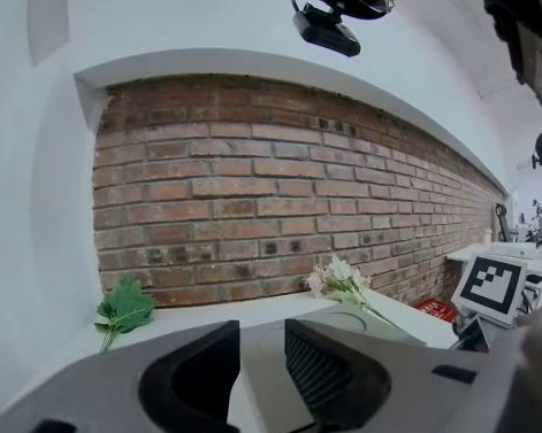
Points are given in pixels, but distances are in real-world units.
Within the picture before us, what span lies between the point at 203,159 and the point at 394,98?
0.717 m

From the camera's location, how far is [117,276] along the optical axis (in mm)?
363

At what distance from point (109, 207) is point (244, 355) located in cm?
50.1

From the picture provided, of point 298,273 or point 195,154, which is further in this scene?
point 298,273

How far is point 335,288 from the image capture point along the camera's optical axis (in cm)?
42.0

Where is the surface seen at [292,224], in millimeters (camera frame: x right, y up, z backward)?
(66, -24, -518)

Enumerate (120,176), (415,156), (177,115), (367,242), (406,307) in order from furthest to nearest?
(415,156)
(367,242)
(177,115)
(120,176)
(406,307)

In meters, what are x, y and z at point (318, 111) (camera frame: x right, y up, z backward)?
(0.170, 0.378, -0.576)

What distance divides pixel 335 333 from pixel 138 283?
1.480 feet

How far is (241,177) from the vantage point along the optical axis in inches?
19.13

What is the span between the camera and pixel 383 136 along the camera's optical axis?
67.0 centimetres

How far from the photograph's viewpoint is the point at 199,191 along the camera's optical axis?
1.467 feet

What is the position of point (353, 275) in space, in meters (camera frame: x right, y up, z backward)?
(0.240, -0.164, -0.455)

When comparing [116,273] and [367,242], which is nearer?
[116,273]

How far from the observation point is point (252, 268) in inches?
18.63

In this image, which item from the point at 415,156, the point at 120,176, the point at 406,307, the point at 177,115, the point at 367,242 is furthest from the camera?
the point at 415,156

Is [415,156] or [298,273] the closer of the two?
[298,273]

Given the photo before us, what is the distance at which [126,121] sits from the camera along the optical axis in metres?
0.397

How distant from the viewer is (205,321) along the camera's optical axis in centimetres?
34.2

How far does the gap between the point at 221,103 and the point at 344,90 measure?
41.9 centimetres

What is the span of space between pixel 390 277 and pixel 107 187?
1058mm

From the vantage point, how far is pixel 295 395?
0.399 ft

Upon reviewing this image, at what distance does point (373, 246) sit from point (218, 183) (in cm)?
59.2
